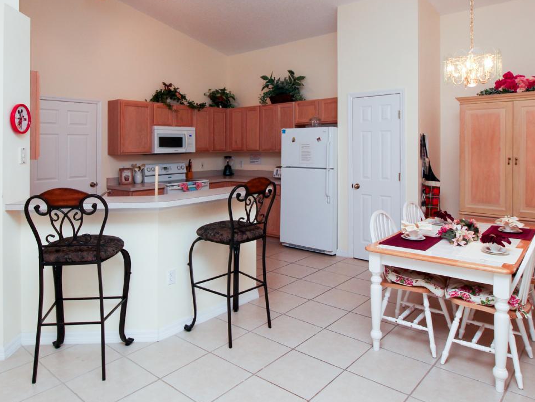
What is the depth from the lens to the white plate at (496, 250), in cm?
258.1
